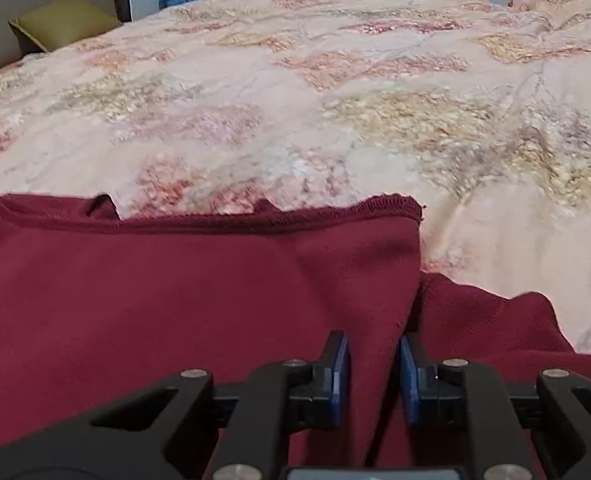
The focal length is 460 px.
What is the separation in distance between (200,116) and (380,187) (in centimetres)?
24.4

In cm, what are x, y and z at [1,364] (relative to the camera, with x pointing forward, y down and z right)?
(18.2, 5.8, -14.3)

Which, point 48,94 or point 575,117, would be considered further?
point 48,94

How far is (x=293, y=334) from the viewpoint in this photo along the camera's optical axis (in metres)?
0.166

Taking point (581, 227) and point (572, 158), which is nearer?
point (581, 227)

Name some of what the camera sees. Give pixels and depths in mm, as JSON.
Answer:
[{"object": "maroon garment", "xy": [131, 297], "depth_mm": 219}]

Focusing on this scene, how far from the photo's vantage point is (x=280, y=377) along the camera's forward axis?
9.1cm

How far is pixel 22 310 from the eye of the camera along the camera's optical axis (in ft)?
0.729

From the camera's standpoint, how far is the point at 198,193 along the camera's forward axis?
336 millimetres

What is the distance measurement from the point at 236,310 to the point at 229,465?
120 millimetres

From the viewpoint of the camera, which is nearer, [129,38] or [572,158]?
[572,158]

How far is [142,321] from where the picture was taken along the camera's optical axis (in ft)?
0.621

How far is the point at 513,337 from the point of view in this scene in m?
0.135

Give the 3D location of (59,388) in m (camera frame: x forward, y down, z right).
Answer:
(0.159, 0.057, -0.096)

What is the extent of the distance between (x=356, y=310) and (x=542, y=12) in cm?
109.7

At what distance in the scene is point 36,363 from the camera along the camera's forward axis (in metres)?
0.180

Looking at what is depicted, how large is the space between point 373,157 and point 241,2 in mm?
1168

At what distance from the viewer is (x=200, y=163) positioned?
0.376m
